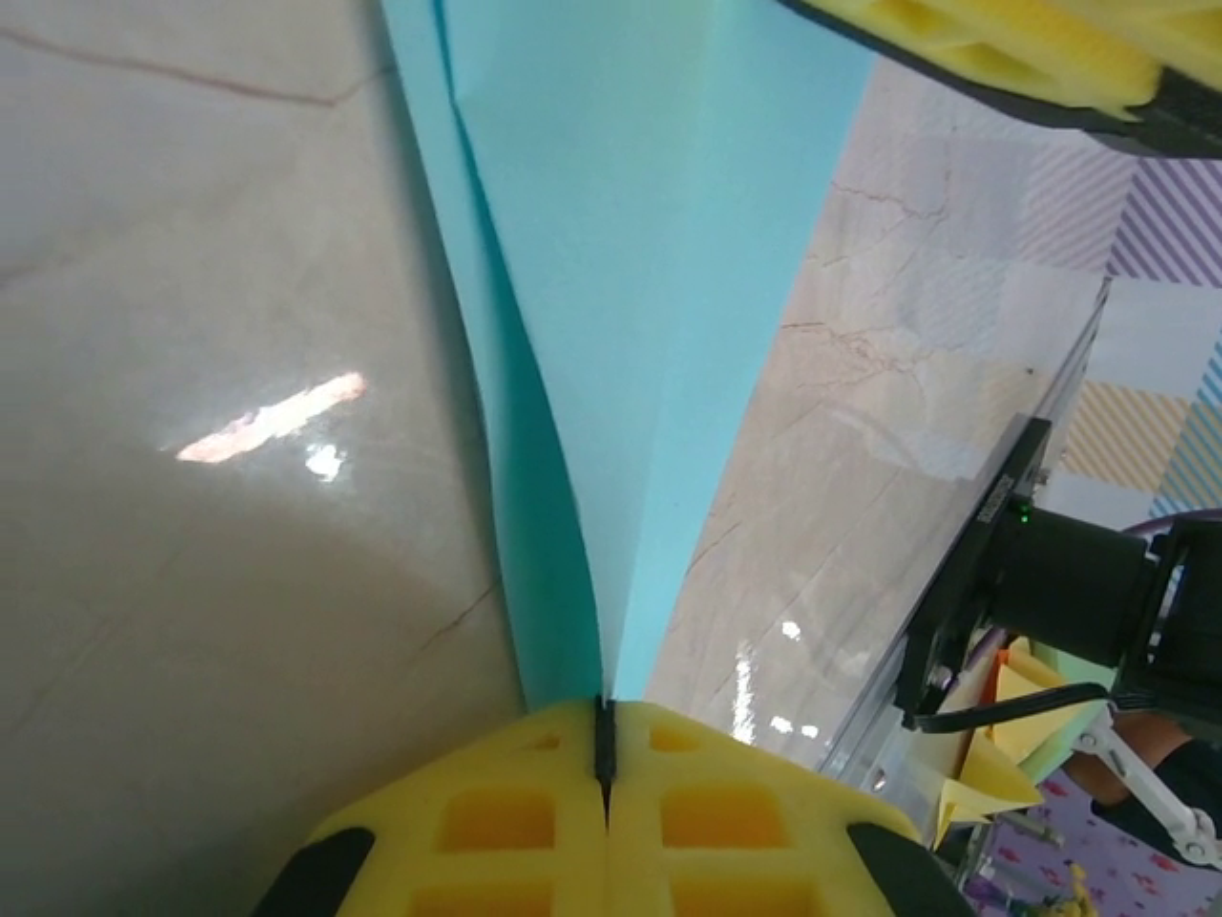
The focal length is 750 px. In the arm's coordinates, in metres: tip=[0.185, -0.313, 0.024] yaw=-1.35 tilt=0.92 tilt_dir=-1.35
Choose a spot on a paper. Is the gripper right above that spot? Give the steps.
Paper: pixel (631, 153)
Where the gripper would land: (547, 710)
Error right in the image ≈ 0.012 m
Error up in the image ≈ 0.067 m
Image right, in the arm's axes = (cos(yaw), sin(yaw)) = (cos(-1.35), sin(-1.35)) = (0.219, -0.976)
Image up, in the arm's axes = (-sin(yaw), cos(yaw)) = (0.976, 0.219)
Move = error right × image right + error up × image up = 0.012 × (0.219, -0.976) + 0.067 × (0.976, 0.219) = (0.068, 0.003) m
Target = tip + move = (0.185, -0.313) + (0.068, 0.003) = (0.253, -0.310) m
Length of the move = √(0.068² + 0.003²) = 0.068 m
Lined up (within 0.02 m)? 0.068 ≥ 0.02, so no
